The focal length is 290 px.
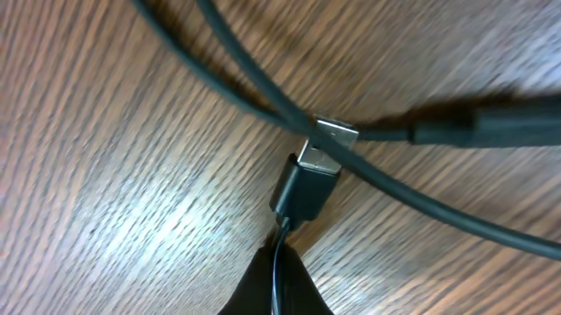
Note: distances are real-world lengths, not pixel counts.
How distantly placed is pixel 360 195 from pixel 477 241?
38 millimetres

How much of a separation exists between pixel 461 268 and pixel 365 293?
3.1cm

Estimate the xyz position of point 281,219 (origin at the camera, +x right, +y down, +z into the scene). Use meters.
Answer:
(0.001, 0.019, 0.089)

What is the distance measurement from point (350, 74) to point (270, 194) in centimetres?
4.2

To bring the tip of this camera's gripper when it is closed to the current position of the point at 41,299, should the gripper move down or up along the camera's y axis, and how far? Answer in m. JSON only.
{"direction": "down", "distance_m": 0.024}

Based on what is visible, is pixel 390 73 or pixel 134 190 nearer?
pixel 390 73

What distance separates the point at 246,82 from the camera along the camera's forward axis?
0.259 feet

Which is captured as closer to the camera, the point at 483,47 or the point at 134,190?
the point at 483,47

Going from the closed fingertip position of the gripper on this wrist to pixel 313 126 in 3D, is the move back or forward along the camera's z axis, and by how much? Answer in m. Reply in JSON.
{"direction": "back", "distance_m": 0.017}

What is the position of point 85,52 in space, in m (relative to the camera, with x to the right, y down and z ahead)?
(-0.056, -0.031, 0.082)

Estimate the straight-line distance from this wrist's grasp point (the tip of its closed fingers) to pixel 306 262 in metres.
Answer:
0.010

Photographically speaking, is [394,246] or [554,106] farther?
[394,246]

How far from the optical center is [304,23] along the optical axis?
7.3 cm

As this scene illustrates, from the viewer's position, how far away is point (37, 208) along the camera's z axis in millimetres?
102

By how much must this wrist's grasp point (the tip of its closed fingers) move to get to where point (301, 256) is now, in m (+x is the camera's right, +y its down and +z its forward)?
(0.008, -0.001, 0.000)

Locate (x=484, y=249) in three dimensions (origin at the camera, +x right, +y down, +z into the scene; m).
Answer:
(0.063, 0.028, 0.086)

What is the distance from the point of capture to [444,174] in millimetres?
80

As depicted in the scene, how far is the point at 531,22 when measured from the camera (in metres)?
0.067

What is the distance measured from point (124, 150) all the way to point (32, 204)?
0.148ft

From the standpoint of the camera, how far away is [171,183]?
3.63 inches

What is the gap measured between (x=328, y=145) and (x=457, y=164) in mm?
37

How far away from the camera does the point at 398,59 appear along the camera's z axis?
0.238ft

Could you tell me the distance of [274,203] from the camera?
0.085 metres

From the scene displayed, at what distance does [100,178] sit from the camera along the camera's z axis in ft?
0.312

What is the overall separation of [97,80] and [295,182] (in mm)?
66
